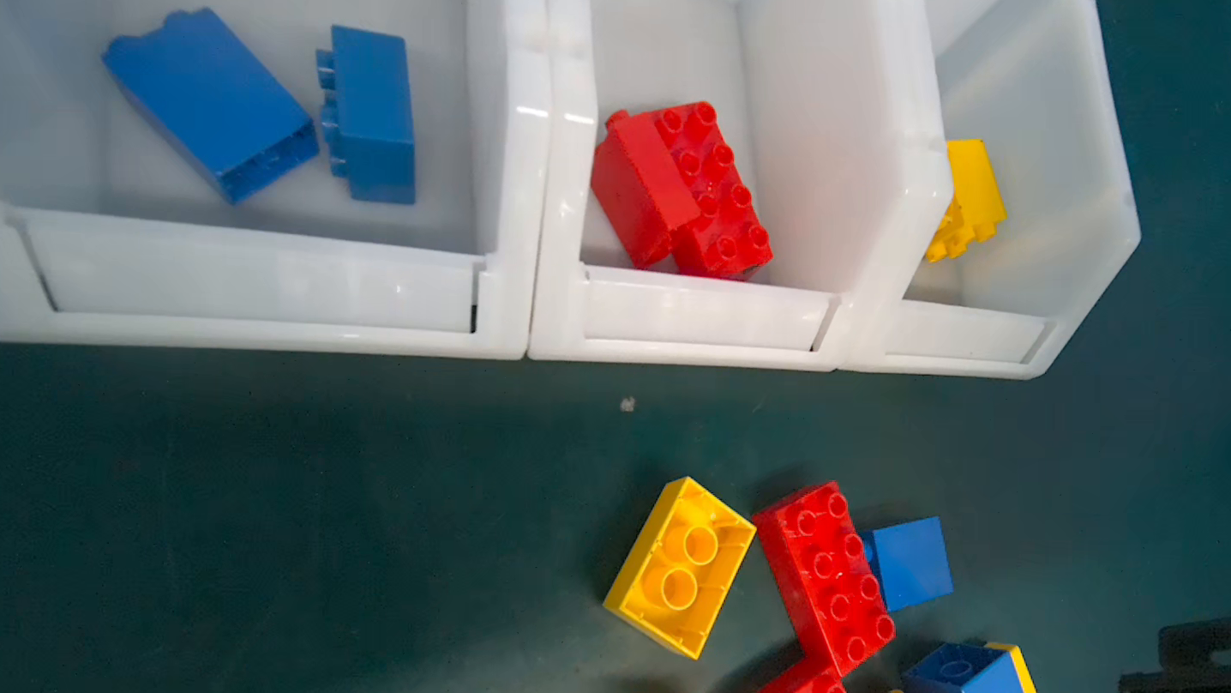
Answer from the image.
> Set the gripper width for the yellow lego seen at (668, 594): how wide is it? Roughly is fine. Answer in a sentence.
A gripper closing on the yellow lego seen at (668, 594) needs an opening of about 35 mm.
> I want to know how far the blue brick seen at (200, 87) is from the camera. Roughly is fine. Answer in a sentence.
The z-distance from the camera to the blue brick seen at (200, 87) is 161 mm.
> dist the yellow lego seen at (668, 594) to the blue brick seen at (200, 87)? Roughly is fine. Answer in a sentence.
The blue brick seen at (200, 87) lies at a distance from the yellow lego seen at (668, 594) of about 194 mm.
